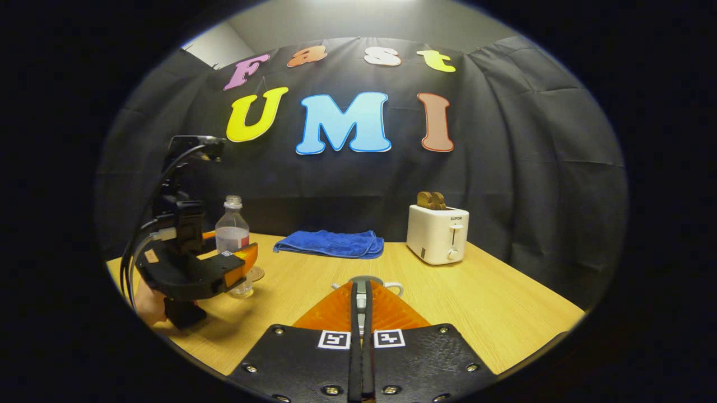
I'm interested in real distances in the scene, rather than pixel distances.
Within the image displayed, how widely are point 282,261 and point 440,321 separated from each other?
42.0 centimetres

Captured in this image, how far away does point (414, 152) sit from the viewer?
2.009ft

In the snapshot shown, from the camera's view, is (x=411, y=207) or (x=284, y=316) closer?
(x=284, y=316)

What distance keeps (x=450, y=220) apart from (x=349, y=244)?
1.013ft

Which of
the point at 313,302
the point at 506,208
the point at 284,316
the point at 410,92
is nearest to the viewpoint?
the point at 284,316

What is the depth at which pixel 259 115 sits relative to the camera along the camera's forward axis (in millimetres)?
580

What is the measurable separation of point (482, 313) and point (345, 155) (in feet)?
2.098

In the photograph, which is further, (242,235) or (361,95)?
(361,95)

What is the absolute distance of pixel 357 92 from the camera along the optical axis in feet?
1.933

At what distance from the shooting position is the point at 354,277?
34.7cm

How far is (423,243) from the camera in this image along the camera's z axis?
45.5cm

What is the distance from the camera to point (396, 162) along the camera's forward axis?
2.012 ft

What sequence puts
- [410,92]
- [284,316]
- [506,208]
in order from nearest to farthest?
1. [284,316]
2. [506,208]
3. [410,92]

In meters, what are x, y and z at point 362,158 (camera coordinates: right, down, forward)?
(0.012, -0.191, 0.611)

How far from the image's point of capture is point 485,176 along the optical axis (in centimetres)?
57.9

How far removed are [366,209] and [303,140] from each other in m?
0.374

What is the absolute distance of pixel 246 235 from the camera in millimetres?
234

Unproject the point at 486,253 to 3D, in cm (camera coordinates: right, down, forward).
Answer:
(41.6, 17.6, 45.5)

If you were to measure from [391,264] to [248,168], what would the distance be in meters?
0.665

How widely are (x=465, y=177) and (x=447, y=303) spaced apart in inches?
22.31

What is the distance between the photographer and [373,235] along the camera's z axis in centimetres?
60.7

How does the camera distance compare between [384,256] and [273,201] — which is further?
[273,201]

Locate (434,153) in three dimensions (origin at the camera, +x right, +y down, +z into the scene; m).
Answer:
(0.292, -0.229, 0.616)
